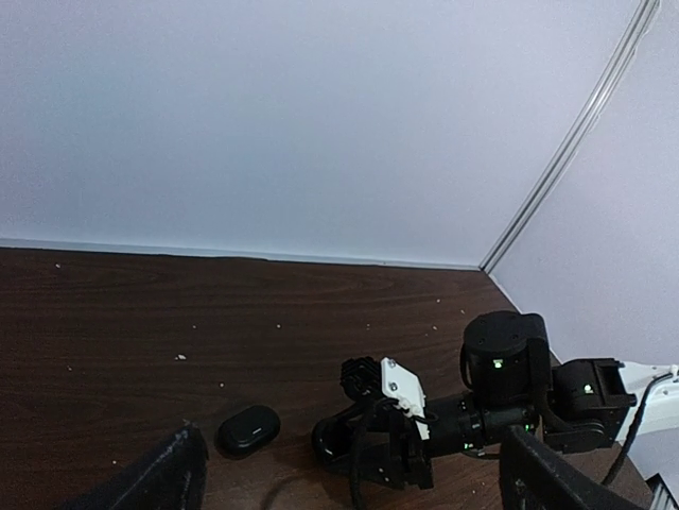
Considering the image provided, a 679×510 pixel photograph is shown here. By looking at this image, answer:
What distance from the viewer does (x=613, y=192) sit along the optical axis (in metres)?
0.65

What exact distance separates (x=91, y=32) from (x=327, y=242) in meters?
0.49

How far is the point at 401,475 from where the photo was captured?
10.99 inches

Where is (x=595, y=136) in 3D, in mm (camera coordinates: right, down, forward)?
(594, -310, 678)

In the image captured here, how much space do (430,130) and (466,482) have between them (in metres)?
0.53

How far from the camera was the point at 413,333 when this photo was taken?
1.851 feet

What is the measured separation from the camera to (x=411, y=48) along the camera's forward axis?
1.472 ft

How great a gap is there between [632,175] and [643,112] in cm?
15.9

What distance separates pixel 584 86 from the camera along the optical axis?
631mm

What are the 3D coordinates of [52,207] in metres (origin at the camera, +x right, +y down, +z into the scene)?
(-0.401, -0.079, 0.365)

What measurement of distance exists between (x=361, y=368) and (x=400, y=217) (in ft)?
1.48

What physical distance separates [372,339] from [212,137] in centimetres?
36.0

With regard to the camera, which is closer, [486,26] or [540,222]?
[486,26]

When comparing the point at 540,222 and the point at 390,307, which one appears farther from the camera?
the point at 540,222

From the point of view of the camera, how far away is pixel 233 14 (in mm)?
331

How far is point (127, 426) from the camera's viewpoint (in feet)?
0.89

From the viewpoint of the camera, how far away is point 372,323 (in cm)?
54.3

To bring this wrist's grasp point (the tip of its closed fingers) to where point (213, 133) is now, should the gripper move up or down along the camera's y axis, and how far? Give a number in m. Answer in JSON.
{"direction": "up", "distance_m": 0.225}

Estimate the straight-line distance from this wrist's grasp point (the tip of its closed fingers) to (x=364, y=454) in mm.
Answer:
228

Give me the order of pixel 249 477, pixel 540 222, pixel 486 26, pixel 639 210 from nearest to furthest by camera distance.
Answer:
pixel 249 477 → pixel 486 26 → pixel 639 210 → pixel 540 222

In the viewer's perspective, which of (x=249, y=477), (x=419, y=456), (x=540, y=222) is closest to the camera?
(x=419, y=456)

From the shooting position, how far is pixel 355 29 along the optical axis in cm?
40.2

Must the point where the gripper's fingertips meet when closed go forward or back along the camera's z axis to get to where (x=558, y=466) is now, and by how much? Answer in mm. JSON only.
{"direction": "back", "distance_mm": 28}

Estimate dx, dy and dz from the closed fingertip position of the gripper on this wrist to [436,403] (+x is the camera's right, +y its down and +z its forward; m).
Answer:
(0.080, 0.073, 0.212)

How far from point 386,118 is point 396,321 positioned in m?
0.32

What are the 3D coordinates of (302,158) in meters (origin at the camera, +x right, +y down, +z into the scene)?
(-0.067, -0.157, 0.506)
